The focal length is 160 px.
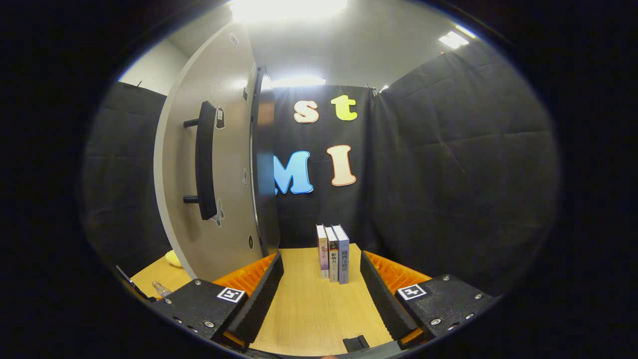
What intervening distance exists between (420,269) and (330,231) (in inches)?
21.86

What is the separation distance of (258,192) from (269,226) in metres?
0.163

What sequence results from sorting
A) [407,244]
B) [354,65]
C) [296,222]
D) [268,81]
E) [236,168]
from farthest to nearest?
[354,65]
[296,222]
[407,244]
[268,81]
[236,168]

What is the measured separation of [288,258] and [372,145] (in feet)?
3.168

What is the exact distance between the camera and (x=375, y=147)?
1025 mm

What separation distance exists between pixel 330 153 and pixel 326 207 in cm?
40.6

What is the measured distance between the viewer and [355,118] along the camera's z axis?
3.516ft

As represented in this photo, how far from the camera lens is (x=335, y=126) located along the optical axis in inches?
41.45

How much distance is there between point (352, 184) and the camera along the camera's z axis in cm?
102.4

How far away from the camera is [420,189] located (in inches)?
26.82

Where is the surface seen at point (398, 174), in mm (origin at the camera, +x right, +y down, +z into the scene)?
(457, -57, 830)

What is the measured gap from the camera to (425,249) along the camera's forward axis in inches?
23.11

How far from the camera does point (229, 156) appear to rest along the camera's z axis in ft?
0.952

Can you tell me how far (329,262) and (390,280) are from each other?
51.5 cm

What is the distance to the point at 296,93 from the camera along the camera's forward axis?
104.7 centimetres

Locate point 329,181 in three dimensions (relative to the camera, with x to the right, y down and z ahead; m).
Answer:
(0.064, -0.013, 1.016)

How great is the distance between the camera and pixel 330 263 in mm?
513

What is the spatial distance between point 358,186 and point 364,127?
1.639 ft

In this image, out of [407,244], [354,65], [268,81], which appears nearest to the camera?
[268,81]

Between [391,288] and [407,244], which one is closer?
[391,288]

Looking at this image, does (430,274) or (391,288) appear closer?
(391,288)

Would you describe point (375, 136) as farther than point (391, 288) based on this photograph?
Yes

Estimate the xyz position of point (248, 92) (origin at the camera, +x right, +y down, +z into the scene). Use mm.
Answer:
(-205, -297, 353)
